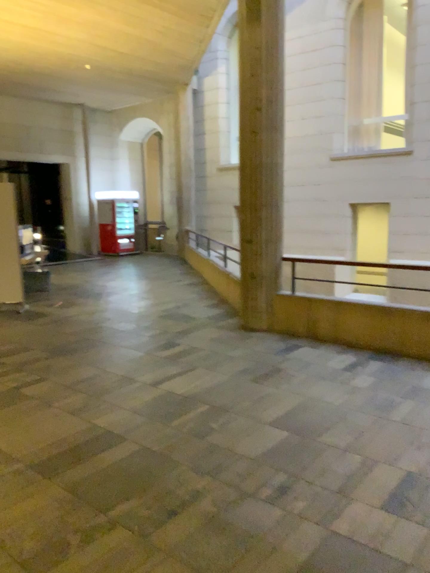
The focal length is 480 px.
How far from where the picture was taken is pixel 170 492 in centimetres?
261

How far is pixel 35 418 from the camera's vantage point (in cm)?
354

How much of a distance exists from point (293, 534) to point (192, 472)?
2.46ft

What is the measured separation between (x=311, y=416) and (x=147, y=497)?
56.4 inches

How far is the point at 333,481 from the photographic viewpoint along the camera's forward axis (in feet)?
8.81

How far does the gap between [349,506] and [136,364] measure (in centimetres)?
266

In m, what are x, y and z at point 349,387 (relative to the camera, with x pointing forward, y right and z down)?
(4.03, 1.14, 0.90)

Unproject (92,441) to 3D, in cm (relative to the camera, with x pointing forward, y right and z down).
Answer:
(319, -81, 107)

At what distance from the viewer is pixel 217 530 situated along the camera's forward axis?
7.56 ft

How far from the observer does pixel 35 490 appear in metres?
2.63

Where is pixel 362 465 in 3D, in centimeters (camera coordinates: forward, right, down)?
(284, 88, 110)

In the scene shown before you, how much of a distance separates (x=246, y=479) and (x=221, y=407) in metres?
0.99

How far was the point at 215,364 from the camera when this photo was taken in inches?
184

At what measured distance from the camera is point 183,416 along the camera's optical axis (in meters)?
3.56

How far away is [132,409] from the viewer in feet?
12.1

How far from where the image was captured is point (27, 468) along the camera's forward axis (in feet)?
9.41
